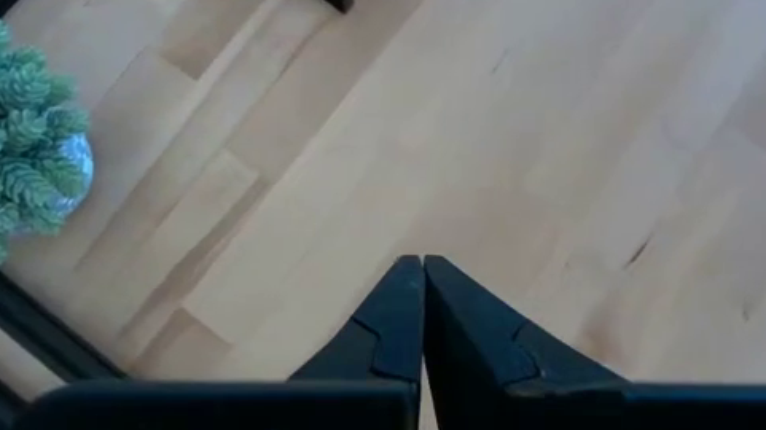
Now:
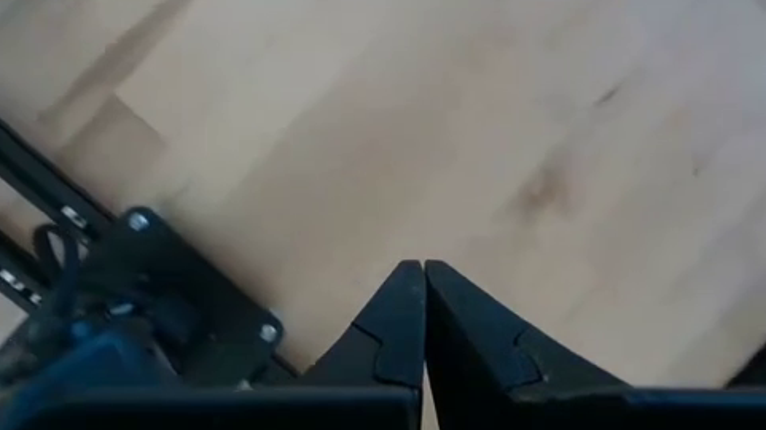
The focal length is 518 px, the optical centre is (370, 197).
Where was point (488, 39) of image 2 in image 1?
[512, 215]
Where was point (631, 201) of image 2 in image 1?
[686, 352]
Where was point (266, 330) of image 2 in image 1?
out of view
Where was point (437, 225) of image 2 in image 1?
hidden
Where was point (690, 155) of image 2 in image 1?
[736, 298]
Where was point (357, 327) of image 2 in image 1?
on the gripper
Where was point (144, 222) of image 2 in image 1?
hidden
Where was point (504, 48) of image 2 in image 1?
[528, 221]
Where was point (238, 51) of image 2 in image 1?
[288, 255]
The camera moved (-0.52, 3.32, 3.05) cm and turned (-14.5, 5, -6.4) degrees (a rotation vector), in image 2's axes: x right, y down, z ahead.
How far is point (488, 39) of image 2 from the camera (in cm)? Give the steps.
Same point in image 1: (512, 215)
Lens distortion: small
Corrected for the turn = (512, 215) rotated by (14.5, -5, 6.4) degrees = (471, 97)
Disparity in y = 97 − 39 = 58 px
Pixels from centre = 97 − 197 = -100 px
Depth = (focal length × move down − pixels from centre × move ahead) / disparity = (518 × 3.32 − (-100) × 3.05) / 58 = (1719.76 − (-305)) / 58 = 2024.76 / 58 = 34.9 cm
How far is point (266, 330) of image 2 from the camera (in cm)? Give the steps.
Same point in image 1: out of view, so can't triangulate
Depth by eye ≈ 33.0 cm
